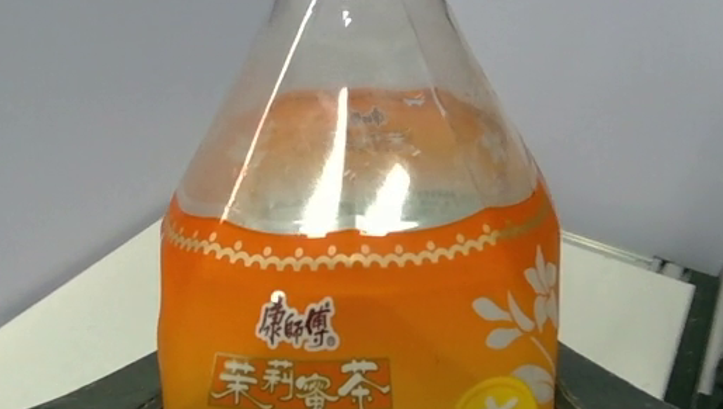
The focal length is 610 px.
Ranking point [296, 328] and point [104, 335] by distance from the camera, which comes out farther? Point [104, 335]
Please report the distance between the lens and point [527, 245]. About 0.082 metres
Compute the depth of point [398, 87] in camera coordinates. About 0.083 metres
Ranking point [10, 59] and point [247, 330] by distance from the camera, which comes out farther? Point [10, 59]
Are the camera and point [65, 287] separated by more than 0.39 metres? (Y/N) Y
